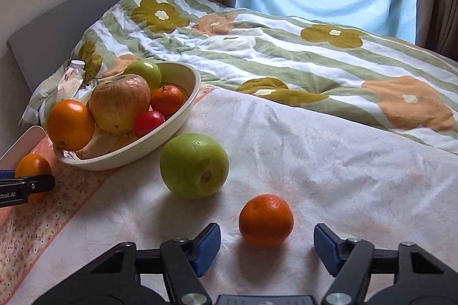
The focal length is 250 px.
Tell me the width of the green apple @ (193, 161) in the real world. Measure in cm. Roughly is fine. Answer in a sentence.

A grasp on the green apple @ (193, 161) requires a jaw opening of about 5 cm.

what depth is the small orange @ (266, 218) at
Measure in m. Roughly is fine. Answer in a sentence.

From the lens, the small orange @ (266, 218) is about 0.15 m away.

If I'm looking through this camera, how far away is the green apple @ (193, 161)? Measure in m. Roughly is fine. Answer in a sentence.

In camera coordinates, the green apple @ (193, 161) has a depth of 0.17 m.

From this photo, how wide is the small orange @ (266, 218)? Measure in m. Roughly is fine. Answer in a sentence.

For the small orange @ (266, 218), the width is 0.04 m.

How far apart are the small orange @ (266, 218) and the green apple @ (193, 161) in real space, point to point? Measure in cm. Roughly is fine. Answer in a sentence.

The distance from the small orange @ (266, 218) to the green apple @ (193, 161) is 6 cm.

